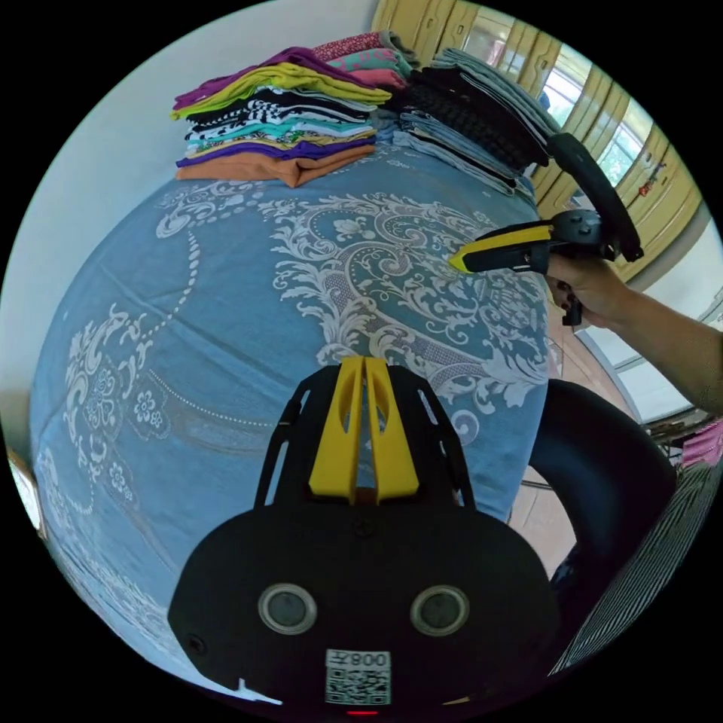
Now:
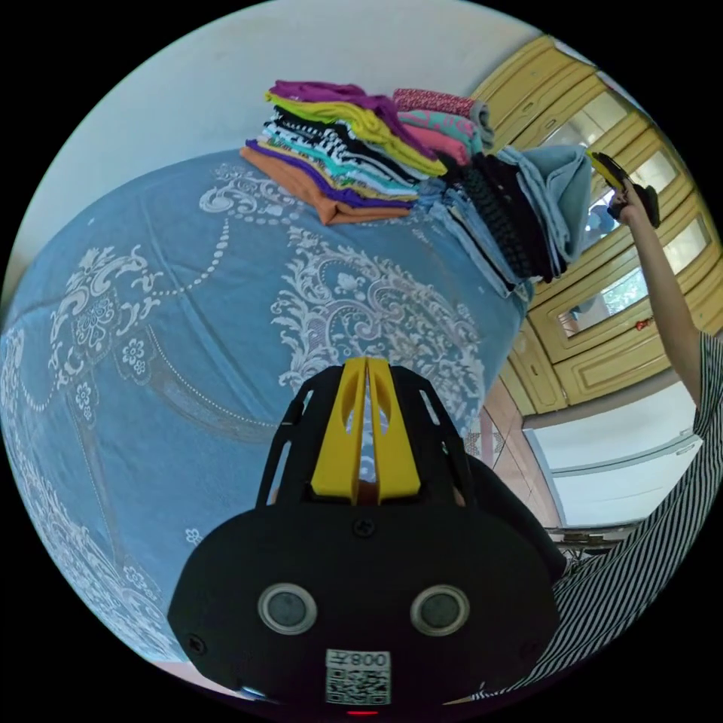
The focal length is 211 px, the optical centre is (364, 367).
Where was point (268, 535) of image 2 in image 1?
on the gripper
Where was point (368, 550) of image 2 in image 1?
on the gripper
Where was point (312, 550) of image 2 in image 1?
on the gripper
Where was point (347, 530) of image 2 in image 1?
on the gripper
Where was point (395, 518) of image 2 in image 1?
on the gripper
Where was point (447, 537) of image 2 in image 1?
on the gripper
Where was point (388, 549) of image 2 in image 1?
on the gripper
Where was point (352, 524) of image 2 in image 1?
on the gripper
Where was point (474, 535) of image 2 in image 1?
on the gripper
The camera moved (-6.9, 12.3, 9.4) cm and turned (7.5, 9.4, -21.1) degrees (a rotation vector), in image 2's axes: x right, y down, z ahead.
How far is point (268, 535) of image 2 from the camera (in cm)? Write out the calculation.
Same point in image 1: it moves with the camera, so can't triangulate
Depth ≈ 4.3 cm
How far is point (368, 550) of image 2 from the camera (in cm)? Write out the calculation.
Same point in image 1: it moves with the camera, so can't triangulate
Depth ≈ 4.2 cm
